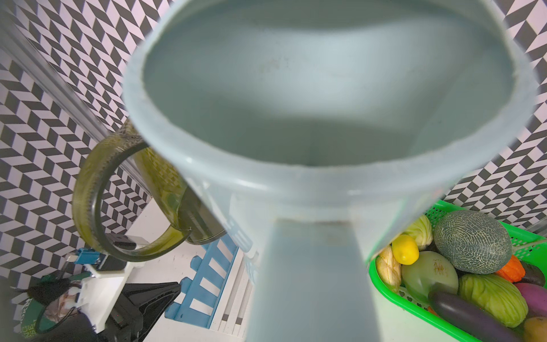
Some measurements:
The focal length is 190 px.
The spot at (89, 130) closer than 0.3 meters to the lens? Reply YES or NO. NO
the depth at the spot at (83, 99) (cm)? 46.2 centimeters
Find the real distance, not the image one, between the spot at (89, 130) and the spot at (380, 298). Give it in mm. 800 millimeters
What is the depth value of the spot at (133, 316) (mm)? 246 millimeters
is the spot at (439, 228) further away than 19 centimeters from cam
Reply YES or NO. YES
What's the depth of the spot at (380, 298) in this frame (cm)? 40.7 centimeters
